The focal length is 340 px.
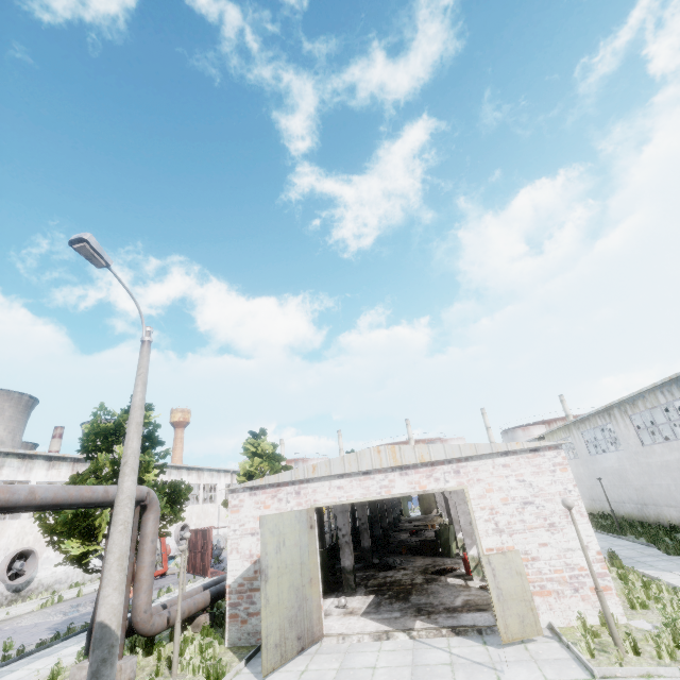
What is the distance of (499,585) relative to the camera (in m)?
9.68

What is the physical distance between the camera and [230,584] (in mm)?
12438

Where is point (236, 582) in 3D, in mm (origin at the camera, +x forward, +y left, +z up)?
(12422, 3785, -8870)

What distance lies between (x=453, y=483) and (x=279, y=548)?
6.26 meters

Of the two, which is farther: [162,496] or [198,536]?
[198,536]

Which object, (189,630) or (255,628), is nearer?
(255,628)

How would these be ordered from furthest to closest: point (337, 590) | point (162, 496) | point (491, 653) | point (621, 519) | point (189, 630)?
point (621, 519), point (337, 590), point (162, 496), point (189, 630), point (491, 653)

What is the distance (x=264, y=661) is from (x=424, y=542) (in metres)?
16.7

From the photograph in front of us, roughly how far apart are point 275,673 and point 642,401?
25097mm

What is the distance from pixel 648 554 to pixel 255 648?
18.5 metres

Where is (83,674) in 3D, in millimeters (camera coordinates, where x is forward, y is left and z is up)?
(9898, 7470, -9728)

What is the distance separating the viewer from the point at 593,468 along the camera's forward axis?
29688 millimetres

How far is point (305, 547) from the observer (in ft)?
38.6

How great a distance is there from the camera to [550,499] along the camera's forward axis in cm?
1128

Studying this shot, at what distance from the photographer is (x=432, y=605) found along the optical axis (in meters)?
12.9

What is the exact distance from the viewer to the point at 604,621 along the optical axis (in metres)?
9.59

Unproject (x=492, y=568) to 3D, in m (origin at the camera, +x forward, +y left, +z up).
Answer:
(9.84, -4.41, -6.63)

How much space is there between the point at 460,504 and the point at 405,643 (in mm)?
7454

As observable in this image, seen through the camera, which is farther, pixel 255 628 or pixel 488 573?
pixel 255 628

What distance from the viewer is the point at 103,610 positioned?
654 cm

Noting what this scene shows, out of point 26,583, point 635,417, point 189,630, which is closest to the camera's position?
point 189,630

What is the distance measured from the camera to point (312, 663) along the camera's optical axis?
9.73 m

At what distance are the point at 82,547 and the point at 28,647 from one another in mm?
8136
